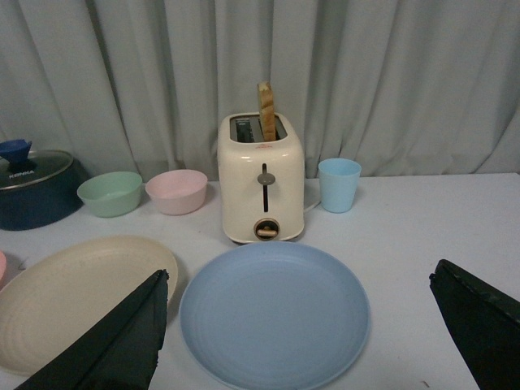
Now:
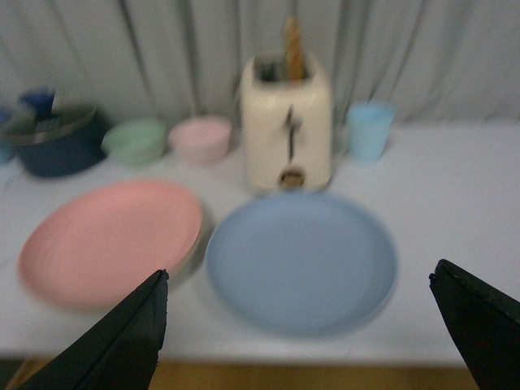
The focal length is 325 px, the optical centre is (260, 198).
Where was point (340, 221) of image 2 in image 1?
[313, 272]
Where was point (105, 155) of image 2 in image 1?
[79, 207]
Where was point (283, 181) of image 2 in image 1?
[257, 233]
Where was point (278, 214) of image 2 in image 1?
[253, 265]
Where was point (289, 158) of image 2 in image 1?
[263, 211]
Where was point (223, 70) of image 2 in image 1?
[200, 126]
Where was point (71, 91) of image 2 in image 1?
[49, 143]
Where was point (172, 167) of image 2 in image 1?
[148, 219]
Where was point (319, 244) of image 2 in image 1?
[294, 296]
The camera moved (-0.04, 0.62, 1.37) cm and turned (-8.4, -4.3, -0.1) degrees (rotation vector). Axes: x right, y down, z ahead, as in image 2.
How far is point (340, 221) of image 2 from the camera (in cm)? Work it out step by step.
Match in image 1: (313, 272)
Lens distortion: small
With the camera's turn undone = (313, 272) rotated by (8.4, 4.3, 0.1) degrees = (337, 224)
Shift in x = 337 - 340 = -3 px, too small to triangulate
Estimated depth ≈ 44.5 cm
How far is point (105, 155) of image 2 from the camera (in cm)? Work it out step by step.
Match in image 1: (79, 207)
Lens distortion: small
With the camera's turn undone = (79, 207) rotated by (8.4, 4.3, 0.1) degrees = (109, 159)
Shift in x = 109 - 105 = 4 px, too small to triangulate
Estimated depth ≈ 64.9 cm
